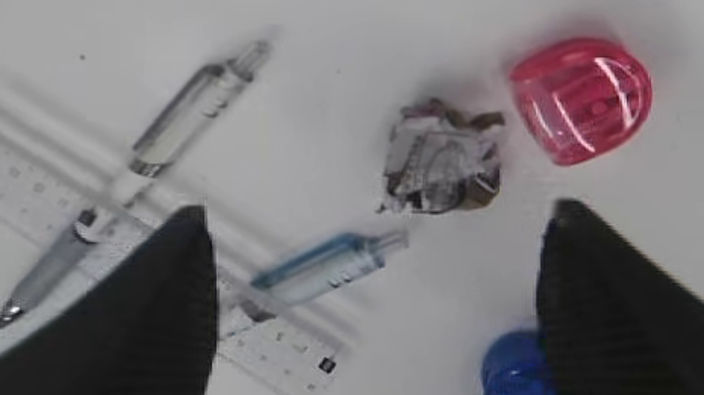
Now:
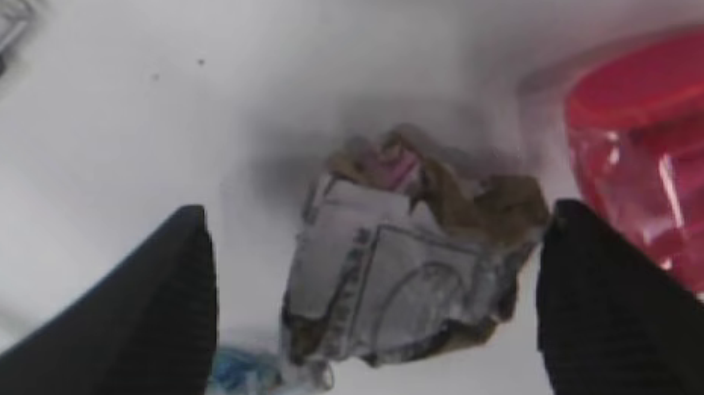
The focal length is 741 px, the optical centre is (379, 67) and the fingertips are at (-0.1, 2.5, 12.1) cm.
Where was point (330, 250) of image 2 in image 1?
[404, 145]
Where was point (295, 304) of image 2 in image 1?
[389, 169]
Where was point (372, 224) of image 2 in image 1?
[423, 133]
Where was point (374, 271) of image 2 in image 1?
[424, 150]
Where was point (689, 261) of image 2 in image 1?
[575, 147]
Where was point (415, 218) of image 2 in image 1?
[442, 126]
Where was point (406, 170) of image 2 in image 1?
[438, 111]
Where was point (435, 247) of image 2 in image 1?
[451, 135]
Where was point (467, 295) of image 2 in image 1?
[466, 154]
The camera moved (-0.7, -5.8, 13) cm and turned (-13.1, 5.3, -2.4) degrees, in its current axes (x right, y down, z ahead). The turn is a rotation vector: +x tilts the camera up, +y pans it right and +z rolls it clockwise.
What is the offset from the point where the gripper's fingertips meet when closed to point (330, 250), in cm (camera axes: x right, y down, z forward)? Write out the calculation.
Match in image 1: (404, 145)
Lens distortion: small
With the camera's turn undone = (404, 145) rotated by (13.1, -5.3, 2.4) degrees = (335, -26)
Parallax in y = -26 - 250 = -276 px
Pixels from centre = -26 - 67 = -93 px
Depth = (focal length · move down - pixels from centre · move ahead) / parallax = (741 · (-5.8) - (-93) · 13) / (-276) = (-4297.8 - (-1209)) / (-276) = -3088.8 / (-276) = 11.2 cm
Right of the camera = (x - centre x) · depth / focal length = (330 - 379) · 11.2 / 741 = -0.7 cm
Down from the camera = (y - centre y) · depth / focal length = (250 - 67) · 11.2 / 741 = 2.8 cm
From the fingertips = (right, down, depth) - fingertips = (-0.7, 2.8, 11.2) - (-0.1, 2.5, 12.1) = (-0.6, 0.3, -0.9) cm
Between the fingers? yes
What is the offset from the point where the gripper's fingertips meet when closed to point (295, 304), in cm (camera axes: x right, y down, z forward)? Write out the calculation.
Match in image 1: (389, 169)
Lens distortion: small
With the camera's turn undone = (389, 169) rotated by (13.1, -5.3, 2.4) degrees = (319, -2)
Parallax in y = -2 - 304 = -306 px
Pixels from centre = -2 - 67 = -69 px
Depth = (focal length · move down - pixels from centre · move ahead) / parallax = (741 · (-5.8) - (-69) · 13) / (-306) = (-4297.8 - (-897)) / (-306) = -3400.8 / (-306) = 11.1 cm
Right of the camera = (x - centre x) · depth / focal length = (295 - 379) · 11.1 / 741 = -1.3 cm
Down from the camera = (y - centre y) · depth / focal length = (304 - 67) · 11.1 / 741 = 3.6 cm
From the fingertips = (right, down, depth) - fingertips = (-1.3, 3.6, 11.1) - (-0.1, 2.5, 12.1) = (-1.2, 1.1, -1.0) cm
Between the fingers? yes
